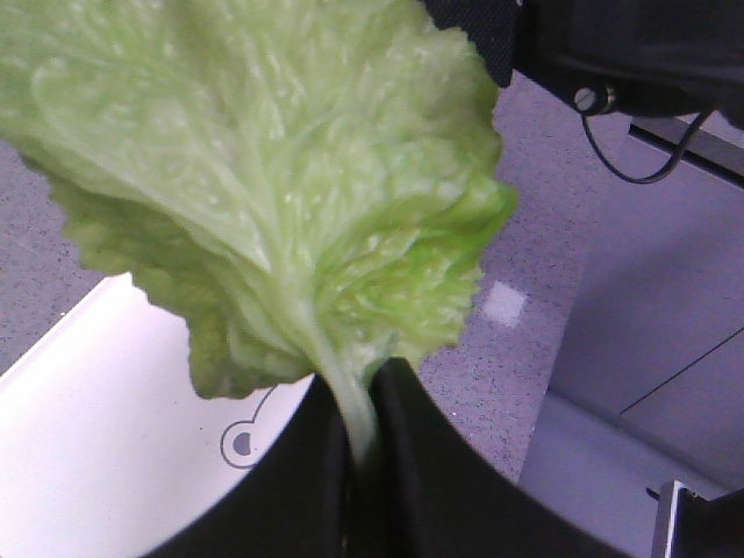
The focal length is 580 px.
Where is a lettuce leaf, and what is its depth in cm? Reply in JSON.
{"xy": [280, 159], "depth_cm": 10.5}
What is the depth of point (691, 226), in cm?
90.3
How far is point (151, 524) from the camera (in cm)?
39.4
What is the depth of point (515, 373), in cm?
53.2
